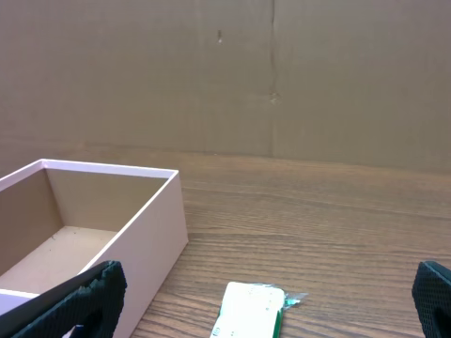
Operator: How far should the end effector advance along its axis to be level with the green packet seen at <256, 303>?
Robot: 131 millimetres.
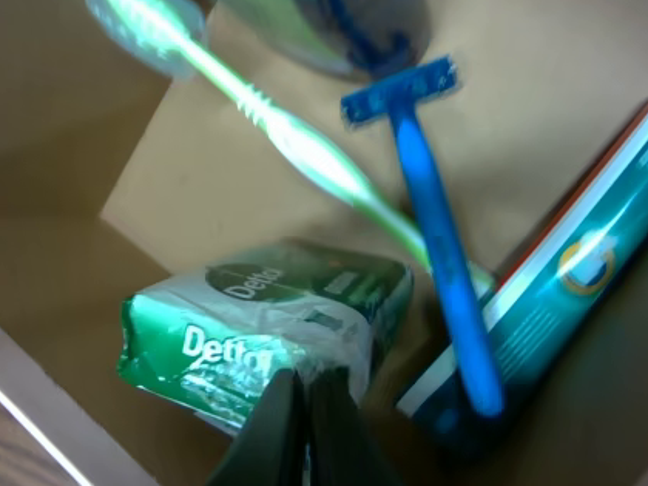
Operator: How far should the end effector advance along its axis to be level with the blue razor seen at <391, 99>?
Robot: 105 millimetres.
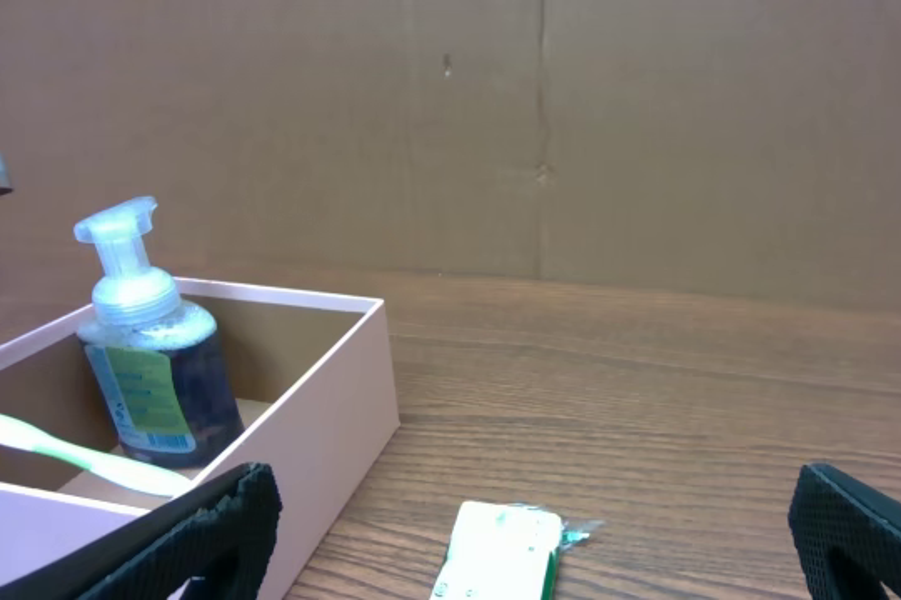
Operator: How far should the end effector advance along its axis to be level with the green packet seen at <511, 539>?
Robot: 132 millimetres.
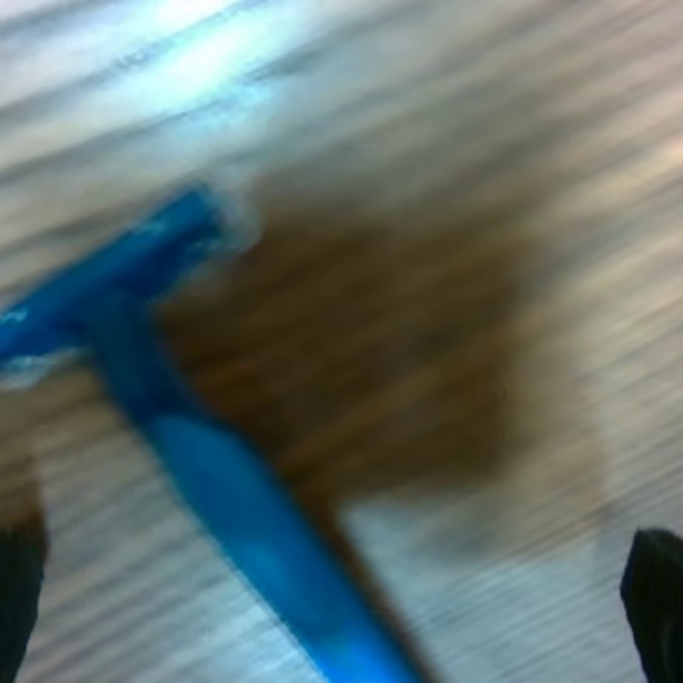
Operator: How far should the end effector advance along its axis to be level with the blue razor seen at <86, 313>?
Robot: 7 millimetres.
